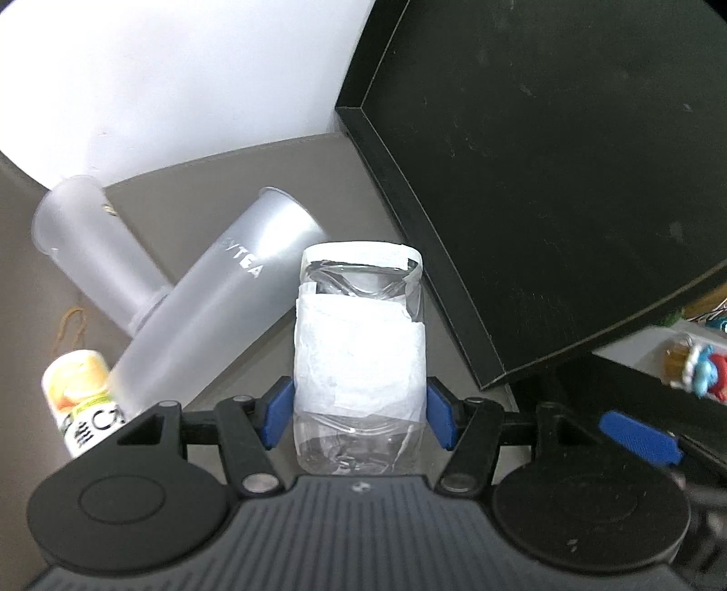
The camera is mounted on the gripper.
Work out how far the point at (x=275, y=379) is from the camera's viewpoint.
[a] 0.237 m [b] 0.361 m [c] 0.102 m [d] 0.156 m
a

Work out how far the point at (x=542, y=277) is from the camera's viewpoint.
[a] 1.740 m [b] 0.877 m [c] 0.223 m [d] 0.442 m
c

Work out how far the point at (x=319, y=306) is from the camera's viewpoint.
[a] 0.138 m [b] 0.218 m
a

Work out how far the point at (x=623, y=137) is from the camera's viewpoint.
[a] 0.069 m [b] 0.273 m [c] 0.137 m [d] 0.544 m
c

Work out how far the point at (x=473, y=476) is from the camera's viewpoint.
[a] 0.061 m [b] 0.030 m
a

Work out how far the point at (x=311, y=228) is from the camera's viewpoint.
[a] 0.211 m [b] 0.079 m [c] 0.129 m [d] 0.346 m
a

